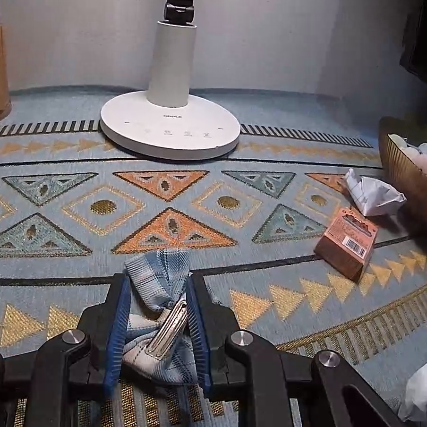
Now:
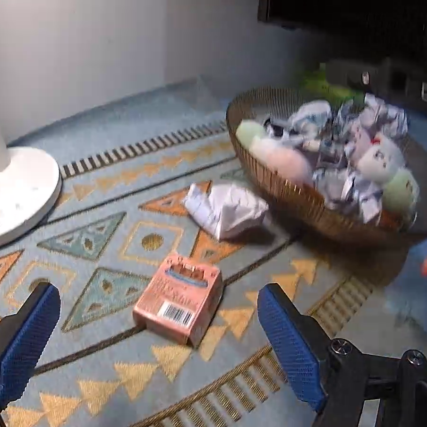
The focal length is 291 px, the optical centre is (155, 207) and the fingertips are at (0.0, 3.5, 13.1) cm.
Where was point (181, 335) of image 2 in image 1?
[357, 264]
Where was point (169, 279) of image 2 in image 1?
[346, 223]
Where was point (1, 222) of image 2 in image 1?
[189, 142]
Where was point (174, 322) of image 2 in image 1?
[353, 251]
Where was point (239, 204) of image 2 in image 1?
[389, 189]
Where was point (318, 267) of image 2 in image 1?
out of view
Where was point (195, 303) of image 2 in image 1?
[365, 244]
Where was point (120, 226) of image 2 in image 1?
[292, 181]
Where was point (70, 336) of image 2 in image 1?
[260, 247]
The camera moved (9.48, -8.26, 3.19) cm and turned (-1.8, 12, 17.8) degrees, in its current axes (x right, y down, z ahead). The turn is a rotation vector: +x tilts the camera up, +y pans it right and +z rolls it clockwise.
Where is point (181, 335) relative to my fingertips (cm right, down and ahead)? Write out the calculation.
Same point in image 1: (357, 264)
Lens distortion: too large to triangulate
Depth ≈ 16.4 cm
Right of the camera ≈ 1.6 cm
Down from the camera ≈ 7.7 cm
From the fingertips = (right, down, depth) − fingertips = (1.6, 7.7, 16.4) − (0.0, 3.5, 13.1) = (1.6, 4.2, 3.3) cm
Between the fingers? no
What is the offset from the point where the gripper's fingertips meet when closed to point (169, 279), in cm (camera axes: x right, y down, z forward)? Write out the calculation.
Same point in image 1: (346, 223)
Lens distortion: too large to triangulate
Depth ≈ 18.9 cm
Right of the camera = (x − centre x) × depth / focal length = (169 − 155) × 18.9 / 291 = 0.9 cm
Down from the camera = (y − centre y) × depth / focal length = (279 − 207) × 18.9 / 291 = 4.7 cm
From the fingertips = (right, down, depth) − fingertips = (0.9, 4.7, 18.9) − (0.0, 3.5, 13.1) = (0.9, 1.2, 5.8) cm
Between the fingers? no
